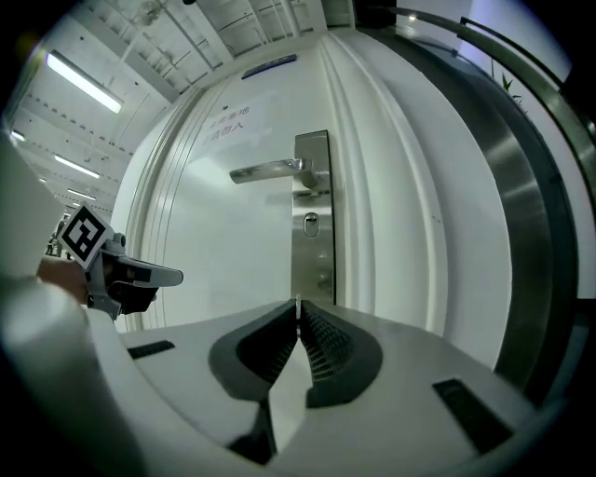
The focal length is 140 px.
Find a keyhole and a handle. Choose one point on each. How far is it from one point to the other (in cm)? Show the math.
Keyhole: at (309, 222), depth ~ 22.5 cm
Handle: at (270, 170), depth ~ 19.2 cm
Gap in the image plane ~ 9.3 cm
Depth gap = 22.5 - 19.2 = 3.3 cm
Total distance = sqrt(gap in the image plane**2 + depth gap**2) = sqrt(9.3**2 + 3.3**2) = 9.9 cm
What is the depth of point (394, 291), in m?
0.15
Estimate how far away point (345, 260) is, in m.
0.20
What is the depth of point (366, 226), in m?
0.18
